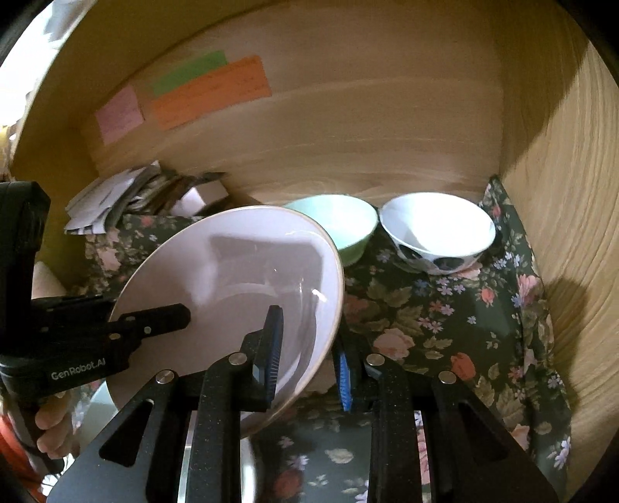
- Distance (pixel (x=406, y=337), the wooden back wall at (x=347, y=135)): 25 centimetres
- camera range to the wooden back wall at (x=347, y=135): 28 centimetres
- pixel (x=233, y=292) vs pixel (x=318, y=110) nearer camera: pixel (x=233, y=292)
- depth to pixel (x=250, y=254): 16 centimetres
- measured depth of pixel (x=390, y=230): 27 centimetres
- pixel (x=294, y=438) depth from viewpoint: 14 centimetres
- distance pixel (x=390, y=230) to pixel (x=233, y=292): 20 centimetres
